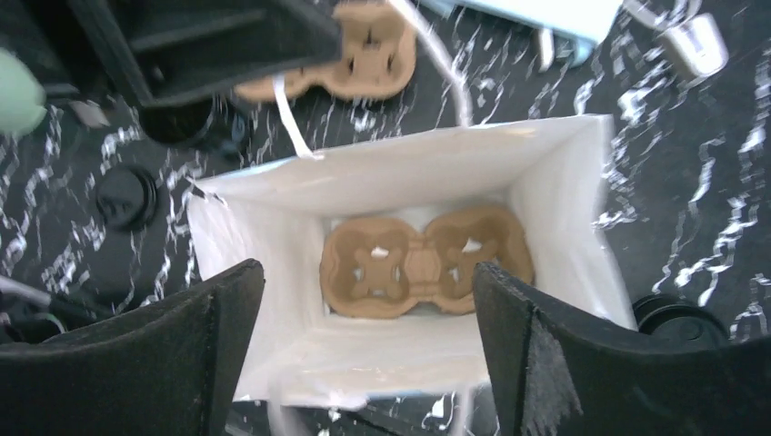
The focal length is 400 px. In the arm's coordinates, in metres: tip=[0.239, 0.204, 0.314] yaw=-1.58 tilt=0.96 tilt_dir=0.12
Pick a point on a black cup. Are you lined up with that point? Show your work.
Black cup: pixel (207, 126)
Spot straight below the gripper: (418, 257)
Offset right in the image ≈ -0.211 m
Offset up in the image ≈ 0.135 m
Image right, in the arm's axes = (cos(yaw), sin(yaw)) = (cos(-1.58), sin(-1.58)) = (-0.009, -1.000)
Image up, in the arm's axes = (-sin(yaw), cos(yaw)) = (1.000, -0.009)
Move = offset right * image right + offset up * image up = -0.211 * (-0.009, -1.000) + 0.135 * (1.000, -0.009) = (0.137, 0.210) m
Target = tip + move = (0.239, 0.204) + (0.137, 0.210) = (0.376, 0.414) m
Distance to move = sqrt(0.137^2 + 0.210^2) = 0.251 m
Lined up (within 0.02 m)? 0.251 >= 0.02, so no
